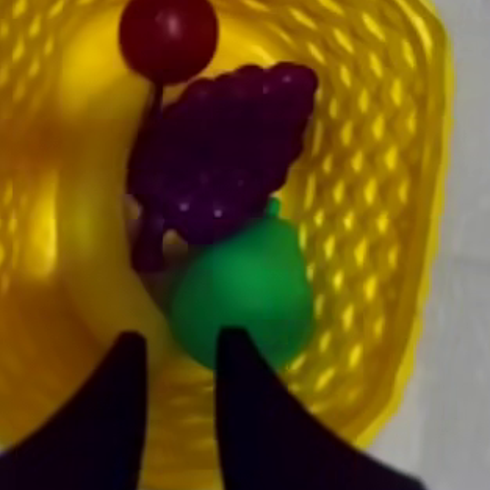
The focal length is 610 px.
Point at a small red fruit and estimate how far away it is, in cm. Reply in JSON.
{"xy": [168, 24], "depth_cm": 26.2}
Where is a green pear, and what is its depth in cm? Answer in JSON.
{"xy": [245, 290], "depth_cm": 25.6}
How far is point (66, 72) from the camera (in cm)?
28.0
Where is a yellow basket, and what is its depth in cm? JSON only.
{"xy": [399, 122], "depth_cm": 25.2}
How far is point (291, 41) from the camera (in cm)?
29.7
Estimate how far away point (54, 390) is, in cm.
22.4
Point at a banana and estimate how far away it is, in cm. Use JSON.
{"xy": [90, 185], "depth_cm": 27.1}
